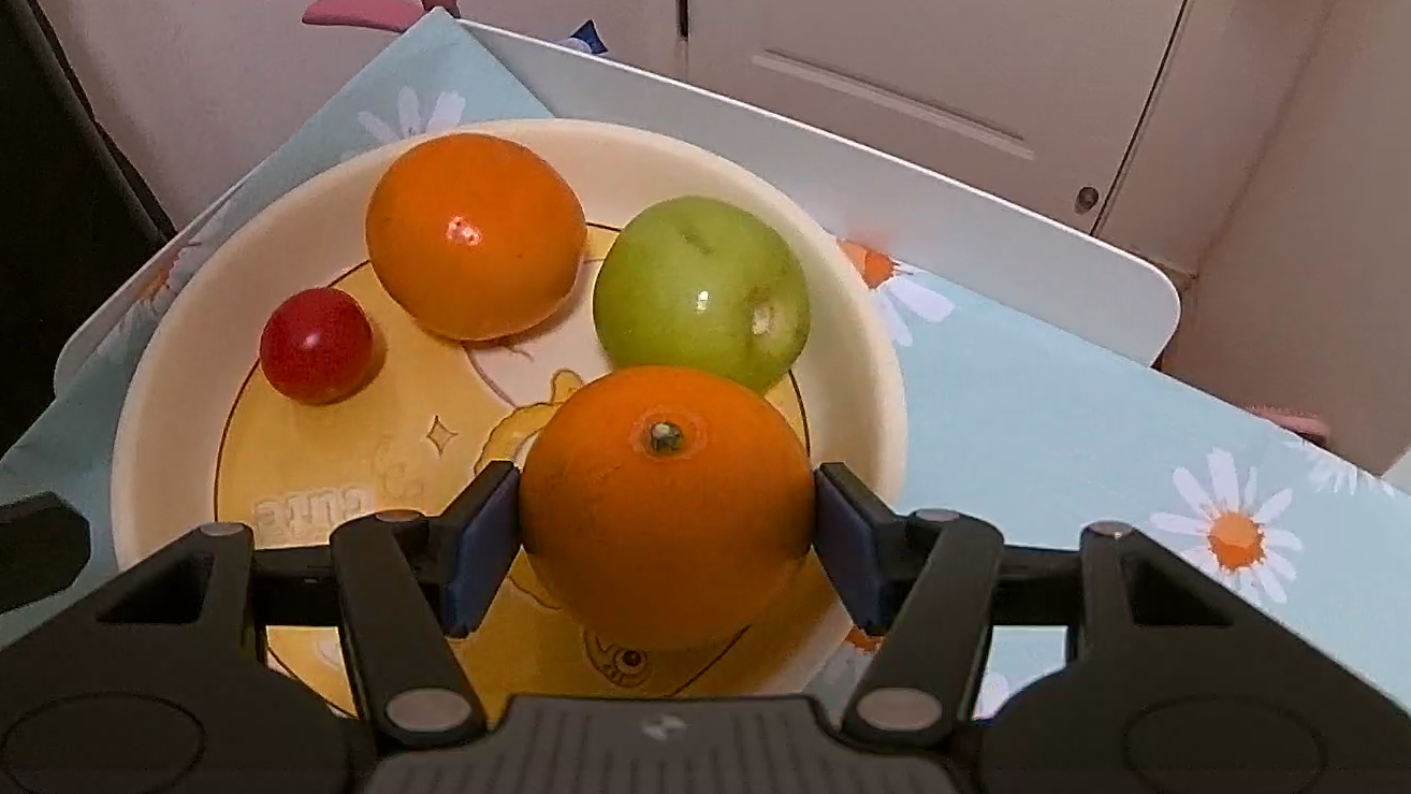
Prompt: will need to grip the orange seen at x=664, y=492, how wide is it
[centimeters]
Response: 4.8 cm, roughly.

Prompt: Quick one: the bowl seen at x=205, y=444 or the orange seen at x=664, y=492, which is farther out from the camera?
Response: The more distant is the bowl.

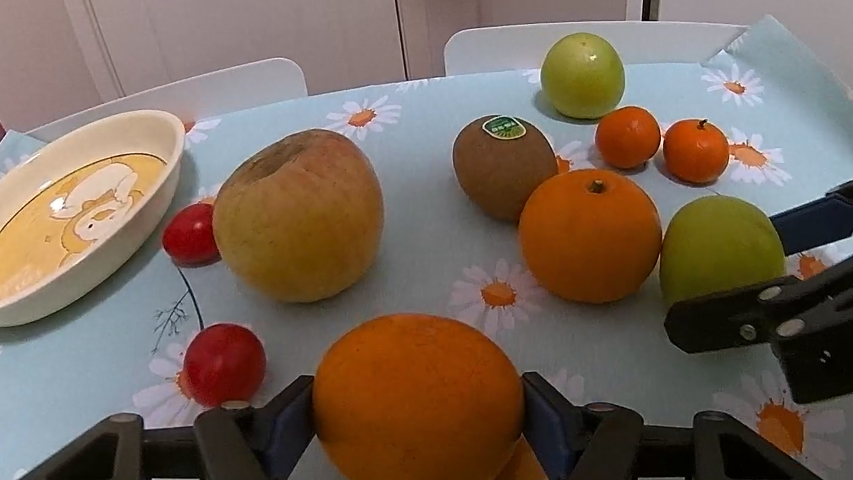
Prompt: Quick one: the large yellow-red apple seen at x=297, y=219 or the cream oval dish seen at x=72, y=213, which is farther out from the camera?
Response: The more distant is the cream oval dish.

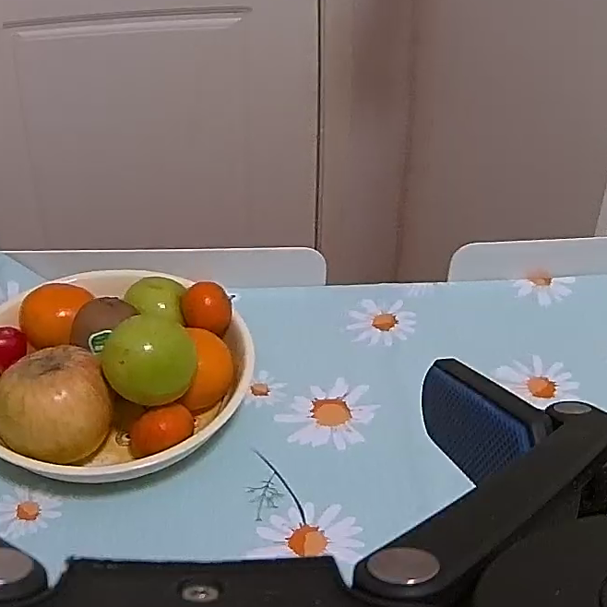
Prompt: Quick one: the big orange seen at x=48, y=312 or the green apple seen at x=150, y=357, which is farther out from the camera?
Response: The more distant is the big orange.

